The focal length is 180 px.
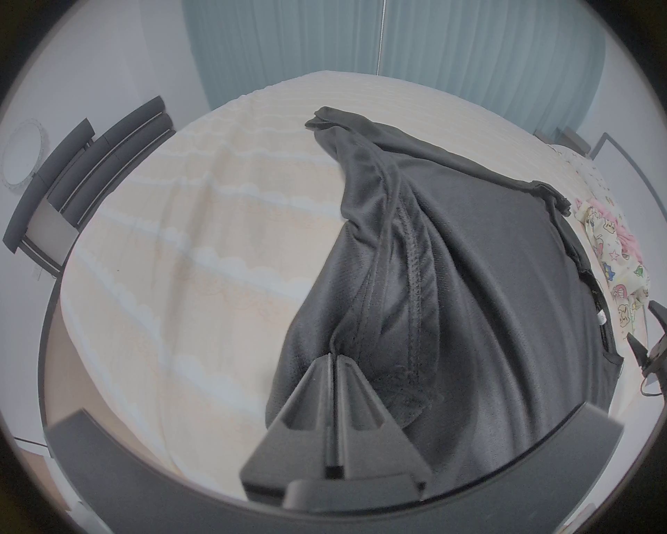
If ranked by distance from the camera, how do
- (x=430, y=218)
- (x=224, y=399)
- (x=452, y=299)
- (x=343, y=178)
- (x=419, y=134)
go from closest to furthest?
(x=224, y=399) → (x=452, y=299) → (x=430, y=218) → (x=343, y=178) → (x=419, y=134)

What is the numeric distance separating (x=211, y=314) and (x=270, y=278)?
0.048m

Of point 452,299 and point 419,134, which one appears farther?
point 419,134

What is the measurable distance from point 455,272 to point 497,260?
0.195 ft

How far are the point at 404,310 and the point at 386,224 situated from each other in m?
0.064

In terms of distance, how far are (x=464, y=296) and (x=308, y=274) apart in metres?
0.112

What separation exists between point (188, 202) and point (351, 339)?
0.210m

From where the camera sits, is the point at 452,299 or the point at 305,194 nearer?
the point at 452,299

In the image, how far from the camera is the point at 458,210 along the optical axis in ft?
0.498

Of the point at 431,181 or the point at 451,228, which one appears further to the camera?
the point at 431,181

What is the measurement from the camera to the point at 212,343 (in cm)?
9.6

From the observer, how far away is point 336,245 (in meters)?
0.128

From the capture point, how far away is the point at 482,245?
0.133 m

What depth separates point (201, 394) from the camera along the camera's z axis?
0.081m

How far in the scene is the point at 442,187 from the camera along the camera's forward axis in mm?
167

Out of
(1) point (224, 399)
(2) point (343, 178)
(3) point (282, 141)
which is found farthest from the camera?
(3) point (282, 141)

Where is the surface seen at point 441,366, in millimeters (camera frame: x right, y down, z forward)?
(69, 63, 94)

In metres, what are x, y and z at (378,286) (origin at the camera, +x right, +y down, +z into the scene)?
(0.030, 0.013, 0.114)

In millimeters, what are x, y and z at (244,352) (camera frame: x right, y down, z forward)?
(-53, 51, 95)

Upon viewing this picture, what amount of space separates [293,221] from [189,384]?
0.138 m

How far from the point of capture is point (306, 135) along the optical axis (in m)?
0.215

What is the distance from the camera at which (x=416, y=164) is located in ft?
0.600

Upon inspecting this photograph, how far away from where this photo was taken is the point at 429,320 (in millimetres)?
104
